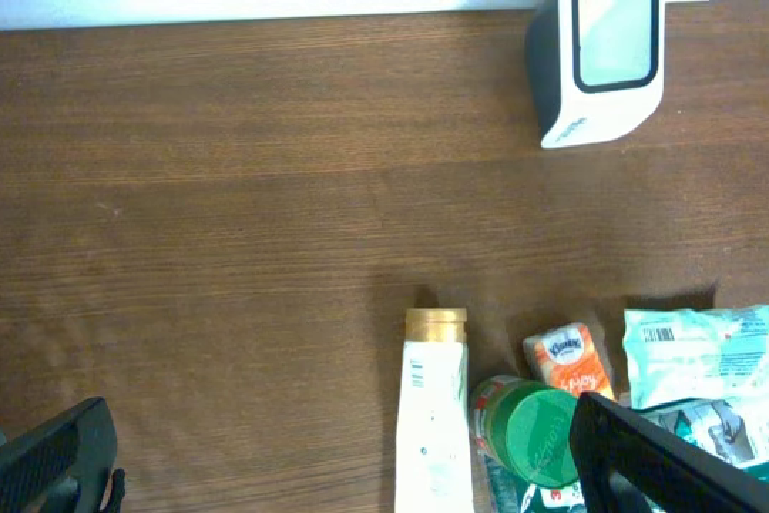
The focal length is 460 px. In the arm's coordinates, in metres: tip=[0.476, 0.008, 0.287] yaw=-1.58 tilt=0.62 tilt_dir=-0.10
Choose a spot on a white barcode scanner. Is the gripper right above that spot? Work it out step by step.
White barcode scanner: pixel (595, 37)
Spot straight below the gripper: (319, 354)
Error right in the picture ≈ 0.209 m
Error up in the picture ≈ 0.248 m
Picture right, in the arm's axes = (cos(yaw), sin(yaw)) = (cos(-1.58), sin(-1.58)) = (-0.009, -1.000)
Picture up, in the arm's axes = (-sin(yaw), cos(yaw)) = (1.000, -0.009)
Move = error right · picture right + error up · picture up = 0.209 · (-0.009, -1.000) + 0.248 · (1.000, -0.009) = (0.246, -0.211) m
New position = tip + move = (0.476, 0.008) + (0.246, -0.211) = (0.722, -0.203) m
Distance to move = √(0.246² + (-0.211)²) = 0.324 m
Lined up (within 0.02 m)? 0.324 ≥ 0.02, so no
